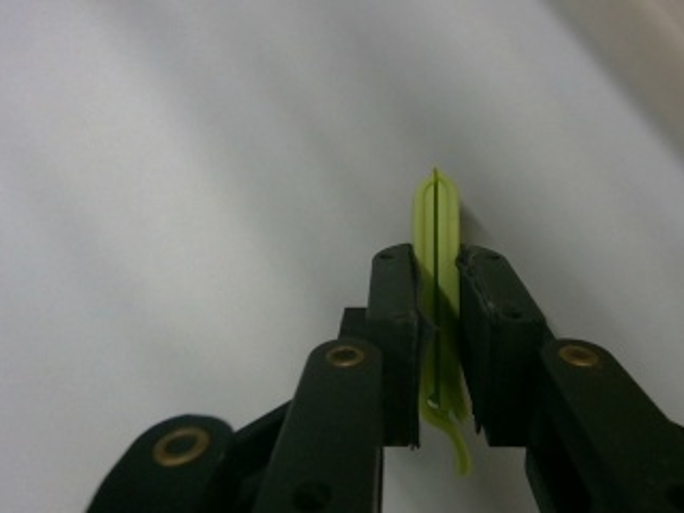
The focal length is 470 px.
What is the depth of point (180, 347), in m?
0.120
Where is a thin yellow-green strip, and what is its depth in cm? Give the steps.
Location: (437, 229)
Edge pixels: (433, 172), (445, 432)
Span in pixels = √((445 − 433)² + (432 − 172)²) = 260 px
True span ≈ 4.9 cm
Depth = focal length × true span / span in pixels = 470 × 4.9 / 260 = 8.9 cm
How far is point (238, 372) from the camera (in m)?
0.120
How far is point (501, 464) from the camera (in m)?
0.114
